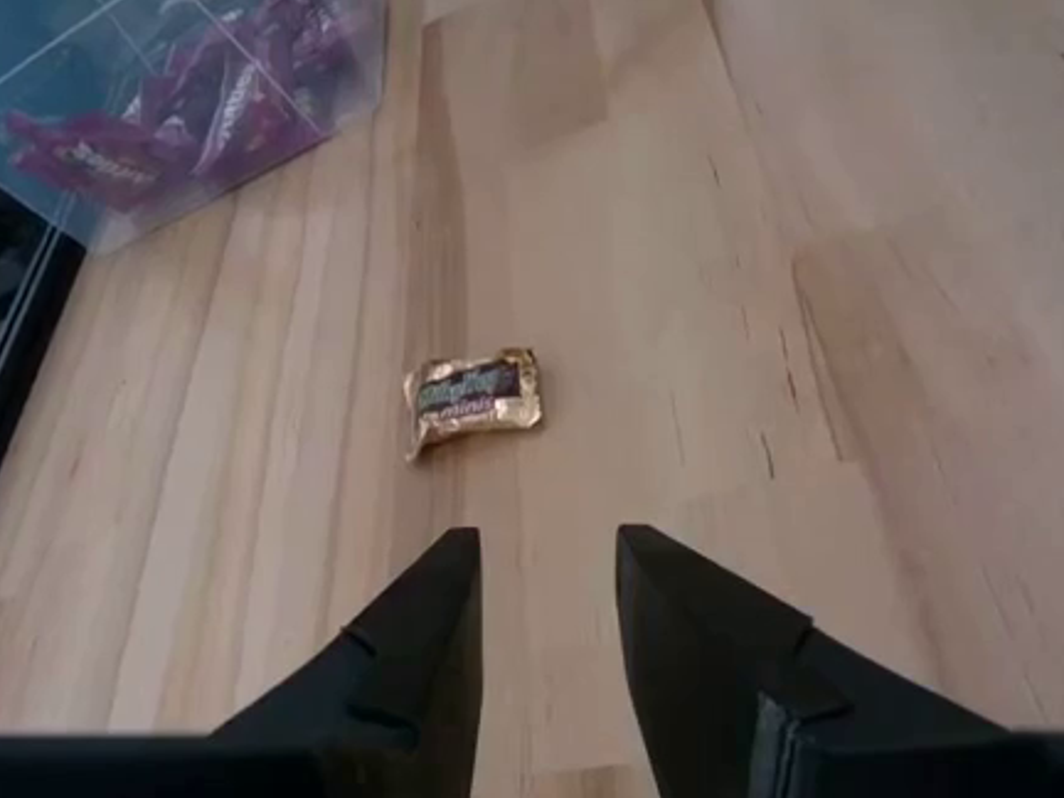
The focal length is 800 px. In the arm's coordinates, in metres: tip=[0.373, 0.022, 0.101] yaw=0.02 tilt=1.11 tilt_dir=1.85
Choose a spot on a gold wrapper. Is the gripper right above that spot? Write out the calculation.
Gold wrapper: pixel (469, 395)
Spot straight below the gripper: (715, 767)
Error right in the image ~ -0.052 m
Error up in the image ~ 0.119 m
Image right, in the arm's axes = (cos(yaw), sin(yaw)) = (cos(0.02), sin(0.02)) = (1.000, 0.020)
Image up, in the arm's axes = (-sin(yaw), cos(yaw)) = (-0.020, 1.000)
Move = error right * image right + error up * image up = -0.052 * (1.000, 0.020) + 0.119 * (-0.020, 1.000) = (-0.054, 0.118) m
Goal = tip + move = (0.373, 0.022) + (-0.054, 0.118) = (0.319, 0.140) m
Distance to move = sqrt((-0.054)**2 + 0.118**2) = 0.130 m
Lined up (within 0.02 m)? 0.130 >= 0.02, so no
